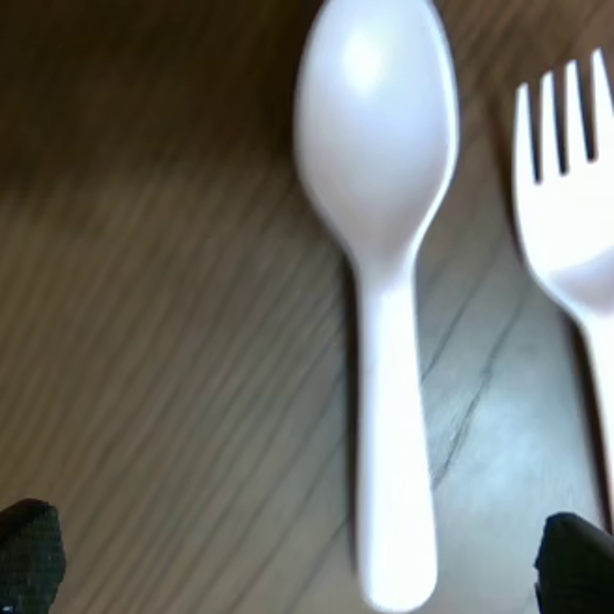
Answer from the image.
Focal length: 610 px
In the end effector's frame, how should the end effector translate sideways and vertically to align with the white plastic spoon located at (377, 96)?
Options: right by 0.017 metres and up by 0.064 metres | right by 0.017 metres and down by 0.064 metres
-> right by 0.017 metres and up by 0.064 metres
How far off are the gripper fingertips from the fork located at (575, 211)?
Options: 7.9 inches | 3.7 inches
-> 3.7 inches
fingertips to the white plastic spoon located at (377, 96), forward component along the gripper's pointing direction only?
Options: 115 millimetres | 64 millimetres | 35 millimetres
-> 64 millimetres
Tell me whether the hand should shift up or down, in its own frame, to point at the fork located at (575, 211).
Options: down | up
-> up
